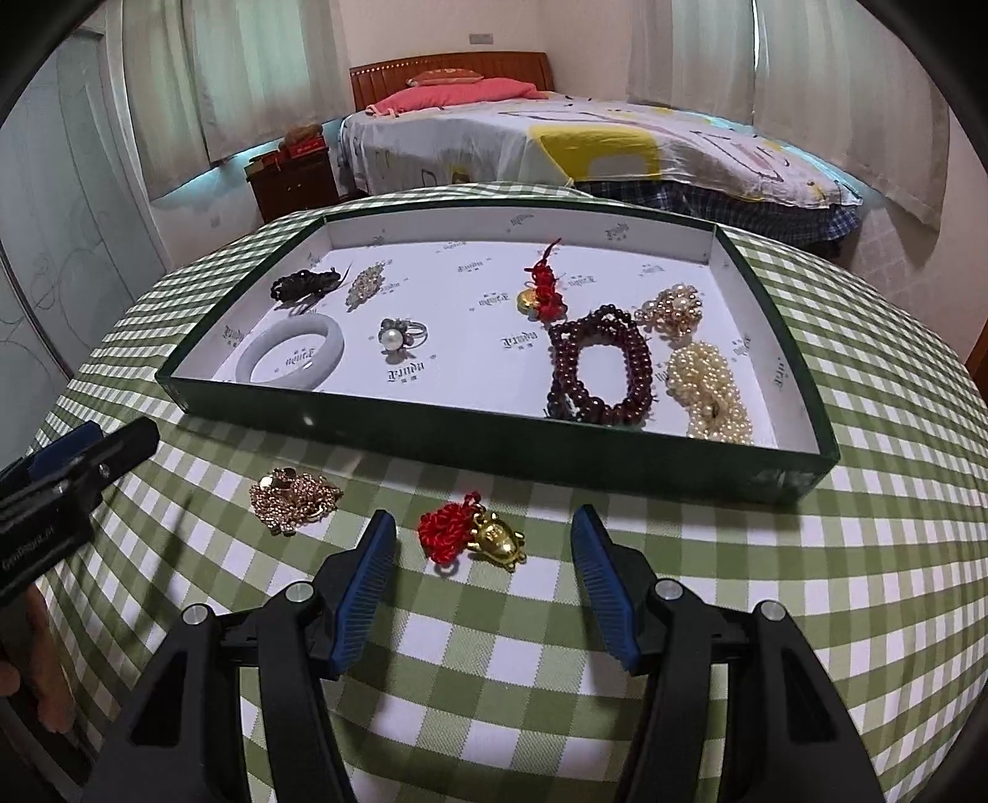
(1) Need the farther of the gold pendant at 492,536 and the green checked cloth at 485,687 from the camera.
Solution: The gold pendant
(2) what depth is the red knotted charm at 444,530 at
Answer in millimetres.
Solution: ~118 mm
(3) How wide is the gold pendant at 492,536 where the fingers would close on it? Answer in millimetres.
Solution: ~13 mm
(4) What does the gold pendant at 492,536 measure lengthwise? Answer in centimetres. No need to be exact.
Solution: ~2 cm
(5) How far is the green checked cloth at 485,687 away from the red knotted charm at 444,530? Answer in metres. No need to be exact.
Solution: ~0.05 m
